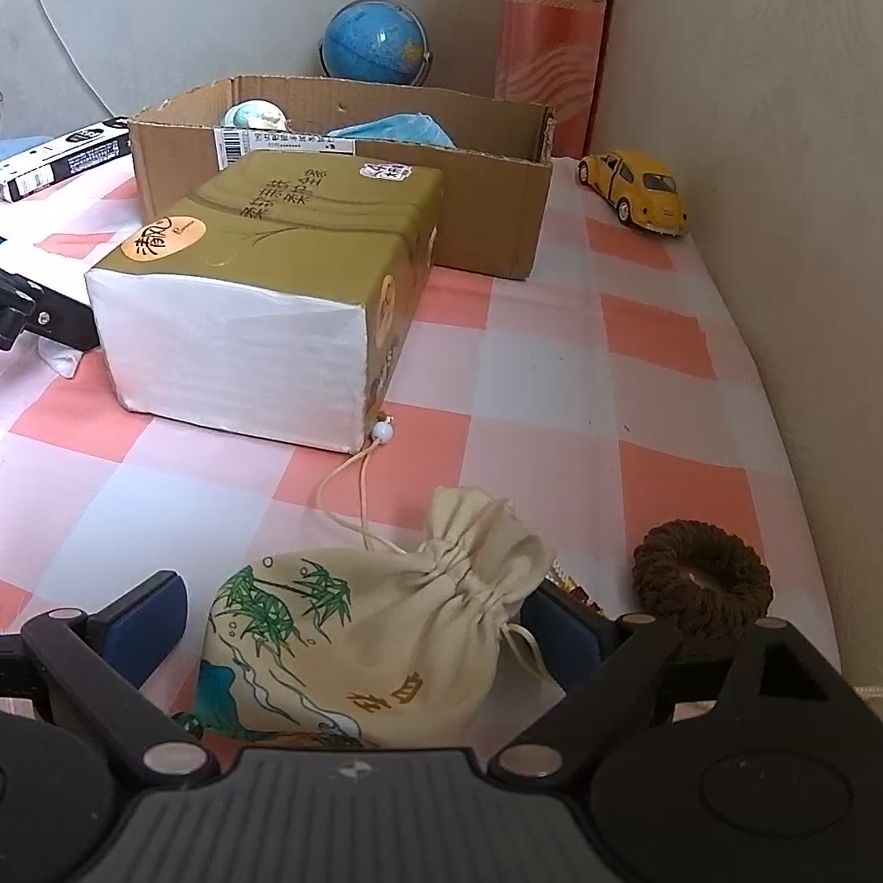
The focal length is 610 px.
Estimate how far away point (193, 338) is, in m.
0.183
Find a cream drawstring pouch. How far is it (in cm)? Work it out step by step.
Pixel: (375, 642)
Endpoints: (211, 610), (516, 621)
Size in the image = √((516 - 211)² + (621 - 610)²) = 305 px
Real size ≈ 6.3 cm
Distance from the camera = focal length × real size / size in the image = 610 × 6.3 / 305 = 12.6 cm
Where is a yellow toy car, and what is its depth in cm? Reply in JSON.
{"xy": [634, 190], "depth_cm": 35.3}
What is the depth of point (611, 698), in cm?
6.6
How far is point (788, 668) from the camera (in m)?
0.068
